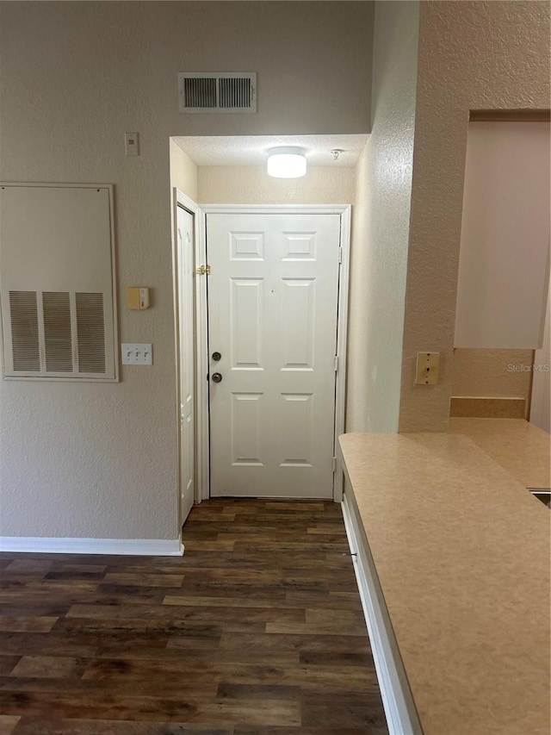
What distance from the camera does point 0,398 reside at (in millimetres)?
2713

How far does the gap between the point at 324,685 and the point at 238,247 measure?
2543 millimetres

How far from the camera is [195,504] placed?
3.42m

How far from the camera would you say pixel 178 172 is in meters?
2.68

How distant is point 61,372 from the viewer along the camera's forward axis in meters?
2.66

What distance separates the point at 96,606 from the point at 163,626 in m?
0.39

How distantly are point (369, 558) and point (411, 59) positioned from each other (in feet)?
5.19

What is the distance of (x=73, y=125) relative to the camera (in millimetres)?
2473

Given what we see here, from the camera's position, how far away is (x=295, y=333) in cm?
335

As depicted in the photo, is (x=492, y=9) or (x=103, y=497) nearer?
(x=492, y=9)

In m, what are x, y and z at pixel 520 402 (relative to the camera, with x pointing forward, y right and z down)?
(2.18, 1.12, 0.16)

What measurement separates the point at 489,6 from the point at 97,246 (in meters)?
1.99

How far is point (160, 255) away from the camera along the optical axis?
256cm

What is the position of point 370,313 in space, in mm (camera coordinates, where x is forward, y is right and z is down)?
(2434, 487, -277)

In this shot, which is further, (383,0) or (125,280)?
(125,280)

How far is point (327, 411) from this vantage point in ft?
11.3

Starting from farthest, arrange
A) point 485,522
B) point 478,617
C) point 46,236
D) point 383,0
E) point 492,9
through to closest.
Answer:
1. point 46,236
2. point 383,0
3. point 492,9
4. point 485,522
5. point 478,617

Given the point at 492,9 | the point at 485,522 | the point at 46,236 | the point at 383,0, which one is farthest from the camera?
the point at 46,236

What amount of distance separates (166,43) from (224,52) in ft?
0.97

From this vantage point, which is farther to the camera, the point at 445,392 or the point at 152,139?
the point at 152,139

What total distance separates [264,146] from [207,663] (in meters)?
2.60

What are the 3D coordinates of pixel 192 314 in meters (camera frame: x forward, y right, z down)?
(3.21, -0.56, -0.35)

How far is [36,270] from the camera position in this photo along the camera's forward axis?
258 centimetres
